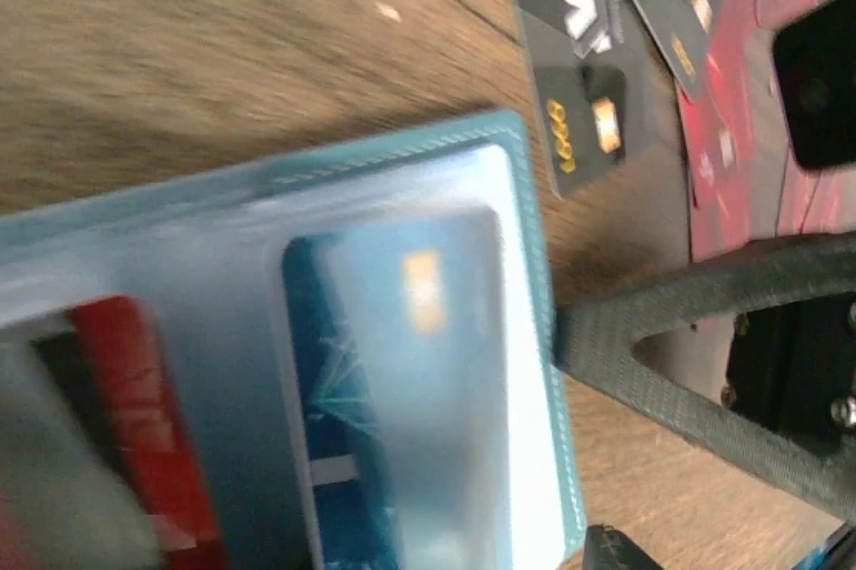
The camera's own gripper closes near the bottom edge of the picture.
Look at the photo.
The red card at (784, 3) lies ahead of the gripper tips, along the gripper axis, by 8 inches.
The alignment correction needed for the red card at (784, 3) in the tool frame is 5 inches right and 4 inches up.
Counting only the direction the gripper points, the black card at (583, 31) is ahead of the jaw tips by 3 inches.
